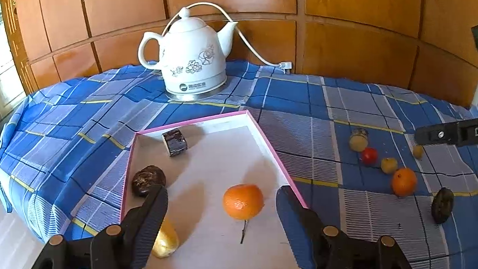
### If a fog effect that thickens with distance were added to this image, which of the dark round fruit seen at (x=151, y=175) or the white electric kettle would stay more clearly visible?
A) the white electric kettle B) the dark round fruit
B

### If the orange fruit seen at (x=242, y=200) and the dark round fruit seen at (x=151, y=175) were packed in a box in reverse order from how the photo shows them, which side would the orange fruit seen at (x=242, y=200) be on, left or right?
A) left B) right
A

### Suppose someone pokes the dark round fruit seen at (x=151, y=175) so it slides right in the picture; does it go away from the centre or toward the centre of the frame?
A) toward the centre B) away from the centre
A

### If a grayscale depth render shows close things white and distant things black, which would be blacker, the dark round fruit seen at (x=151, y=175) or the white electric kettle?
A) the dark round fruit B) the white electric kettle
B

